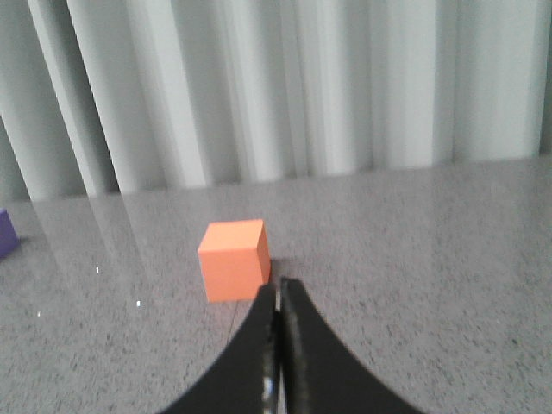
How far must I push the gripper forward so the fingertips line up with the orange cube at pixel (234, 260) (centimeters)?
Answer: 27.2cm
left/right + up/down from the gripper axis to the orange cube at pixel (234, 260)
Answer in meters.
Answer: left 0.044m and down 0.135m
